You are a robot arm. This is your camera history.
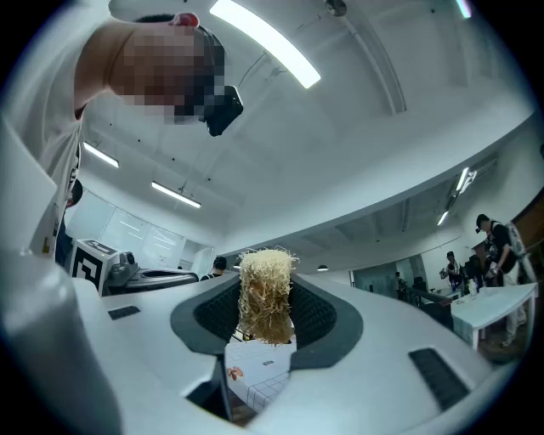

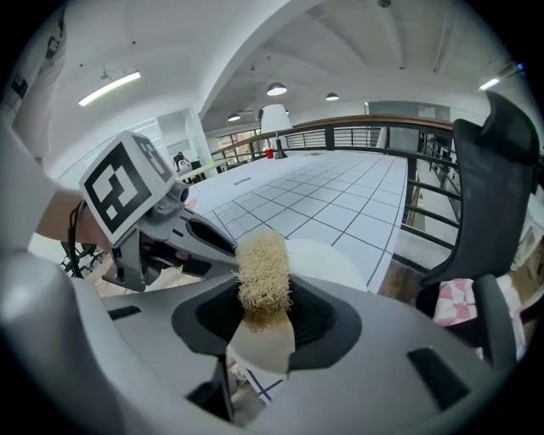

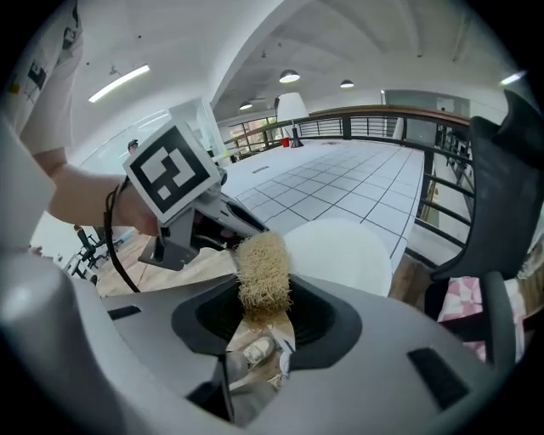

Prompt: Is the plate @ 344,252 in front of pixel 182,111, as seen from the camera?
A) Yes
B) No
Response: A

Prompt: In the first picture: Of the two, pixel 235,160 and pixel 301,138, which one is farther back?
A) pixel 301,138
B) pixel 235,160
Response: B

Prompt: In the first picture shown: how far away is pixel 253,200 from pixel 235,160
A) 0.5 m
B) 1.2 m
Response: B

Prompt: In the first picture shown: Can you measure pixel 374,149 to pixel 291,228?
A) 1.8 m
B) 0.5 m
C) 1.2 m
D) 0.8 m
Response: A

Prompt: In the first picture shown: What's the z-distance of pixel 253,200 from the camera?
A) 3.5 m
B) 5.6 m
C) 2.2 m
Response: A

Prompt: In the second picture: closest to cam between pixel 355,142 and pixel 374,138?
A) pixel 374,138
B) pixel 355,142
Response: A

